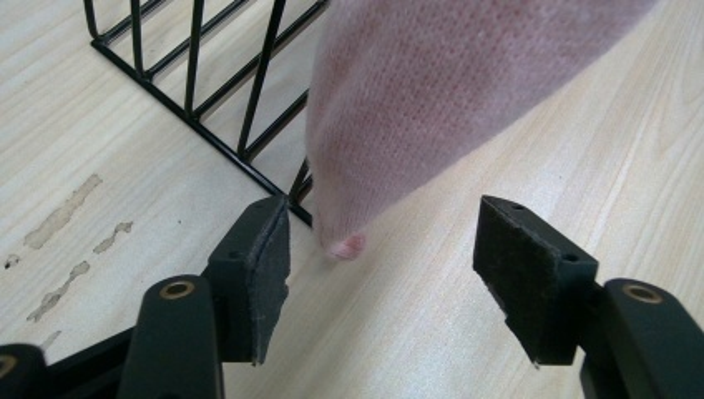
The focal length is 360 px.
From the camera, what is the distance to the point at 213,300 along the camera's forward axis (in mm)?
69

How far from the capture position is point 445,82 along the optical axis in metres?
0.064

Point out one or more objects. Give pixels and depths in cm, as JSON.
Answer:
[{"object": "cloth", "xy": [415, 107], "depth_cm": 6.9}]

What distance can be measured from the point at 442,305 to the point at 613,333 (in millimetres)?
110

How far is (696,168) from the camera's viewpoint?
8.04 inches

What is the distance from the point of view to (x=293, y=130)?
182mm

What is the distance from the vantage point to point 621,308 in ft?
0.203

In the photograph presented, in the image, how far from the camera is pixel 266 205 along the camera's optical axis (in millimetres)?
94

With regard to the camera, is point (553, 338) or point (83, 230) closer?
point (553, 338)

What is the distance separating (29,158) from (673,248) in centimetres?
32.1

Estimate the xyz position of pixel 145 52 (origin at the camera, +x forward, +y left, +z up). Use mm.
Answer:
(184, 106, 76)

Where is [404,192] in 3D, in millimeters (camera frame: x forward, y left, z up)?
(88, -13, 2)

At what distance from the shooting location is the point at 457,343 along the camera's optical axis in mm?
164

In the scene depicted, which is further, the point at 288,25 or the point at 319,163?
the point at 288,25

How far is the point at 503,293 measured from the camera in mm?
92

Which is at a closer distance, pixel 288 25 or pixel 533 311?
pixel 533 311

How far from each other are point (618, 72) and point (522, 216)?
0.193 meters
